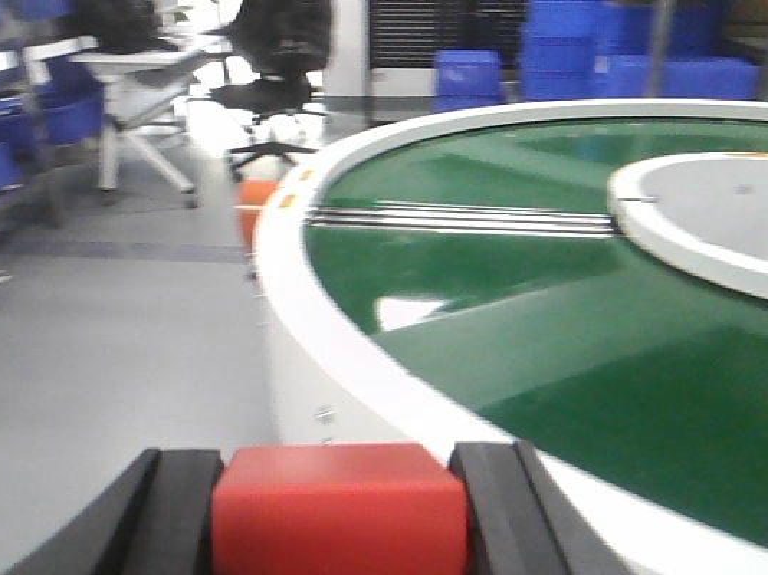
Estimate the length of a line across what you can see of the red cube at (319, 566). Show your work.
Physical size ~ 3.4 cm
Opposite edges: (213, 566), (466, 566)
Size in pixels = 466 - 213 = 253 px
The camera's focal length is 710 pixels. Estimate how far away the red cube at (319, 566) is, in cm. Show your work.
Distance = focal length * physical size / size in pixels = 710 * 3.4 / 253 = 9.5 cm
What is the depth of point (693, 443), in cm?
61.7
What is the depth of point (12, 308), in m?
2.69
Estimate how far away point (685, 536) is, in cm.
46.8
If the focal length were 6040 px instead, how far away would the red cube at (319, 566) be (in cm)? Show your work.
Distance = focal length * physical size / size in pixels = 6040 * 3.4 / 253 = 81.2 cm
